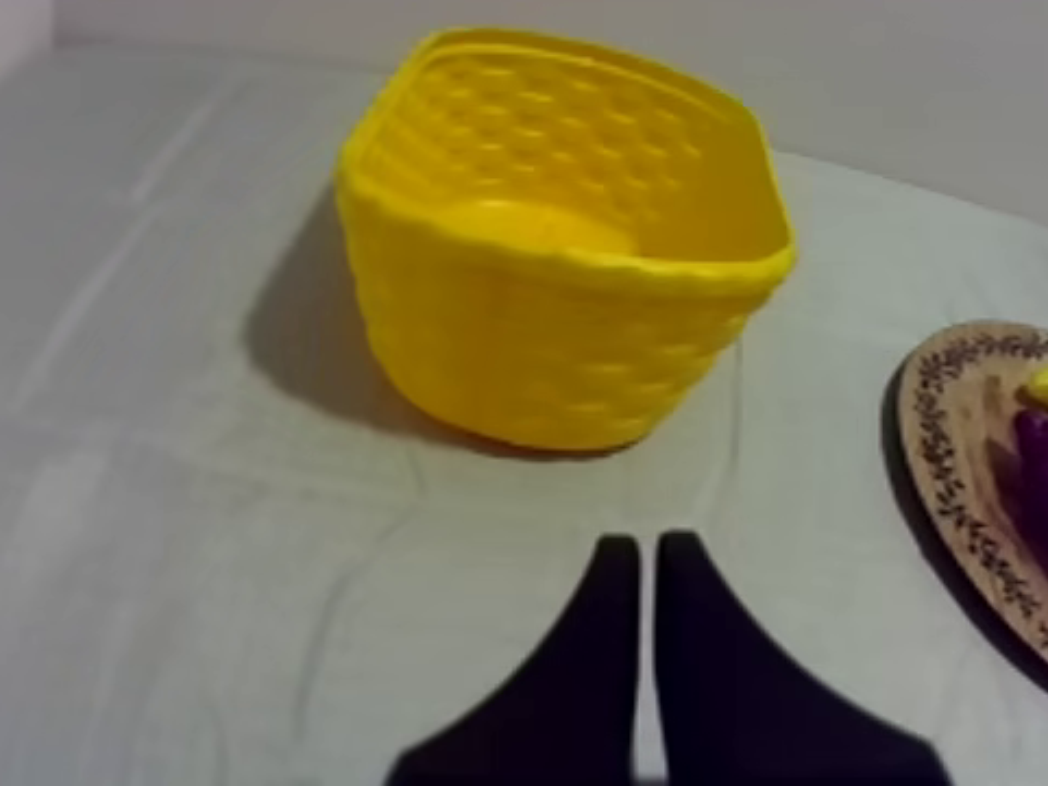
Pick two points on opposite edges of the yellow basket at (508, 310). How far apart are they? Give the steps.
True span ≈ 17.0 cm
Edges: (338, 172), (753, 310)
Span in the image = √((753 - 338)² + (310 - 172)²) = 437 px
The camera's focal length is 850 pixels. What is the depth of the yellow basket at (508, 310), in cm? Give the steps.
Distance from the camera = focal length · true span / span in the image = 850 · 17.0 / 437 = 33.1 cm
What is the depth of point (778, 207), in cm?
36.1
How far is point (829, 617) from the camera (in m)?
0.352
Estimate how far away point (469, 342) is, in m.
0.322
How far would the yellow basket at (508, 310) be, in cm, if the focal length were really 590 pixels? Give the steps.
Distance from the camera = focal length · true span / span in the image = 590 · 17.0 / 437 = 23.0 cm
